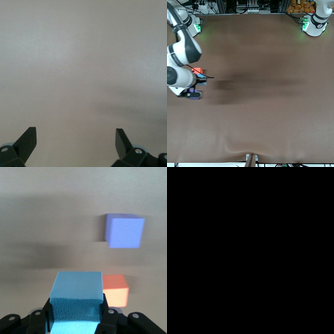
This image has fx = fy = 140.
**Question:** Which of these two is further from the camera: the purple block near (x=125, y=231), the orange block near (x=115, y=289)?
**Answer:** the orange block

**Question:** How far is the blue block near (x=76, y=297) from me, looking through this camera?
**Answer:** ~5.6 in

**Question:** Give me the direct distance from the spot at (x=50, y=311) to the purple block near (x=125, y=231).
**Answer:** ~7.7 in

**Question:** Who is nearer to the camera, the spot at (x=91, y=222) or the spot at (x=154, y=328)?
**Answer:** the spot at (x=154, y=328)

